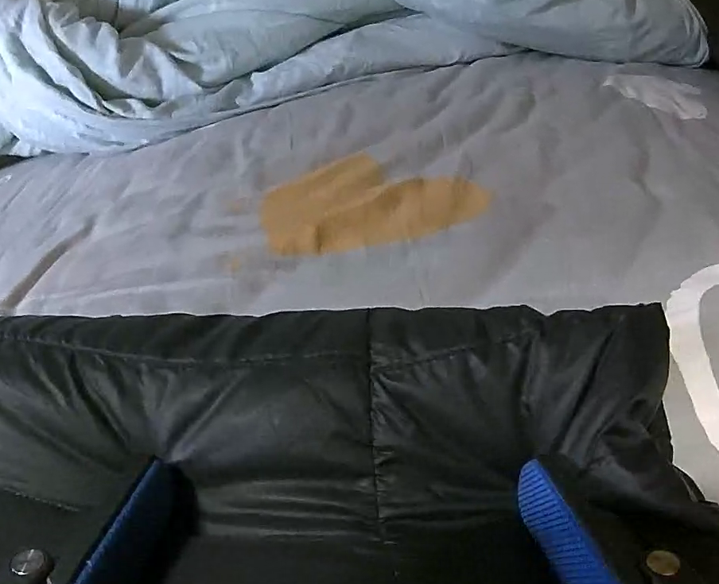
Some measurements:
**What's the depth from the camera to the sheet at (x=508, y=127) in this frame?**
Roughly 0.333 m from the viewpoint.

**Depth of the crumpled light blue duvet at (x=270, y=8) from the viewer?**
Around 0.446 m.

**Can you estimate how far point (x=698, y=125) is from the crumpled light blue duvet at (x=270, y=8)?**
Just about 0.420 m.

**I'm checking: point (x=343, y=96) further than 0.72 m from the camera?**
no

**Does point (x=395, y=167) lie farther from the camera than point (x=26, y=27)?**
no

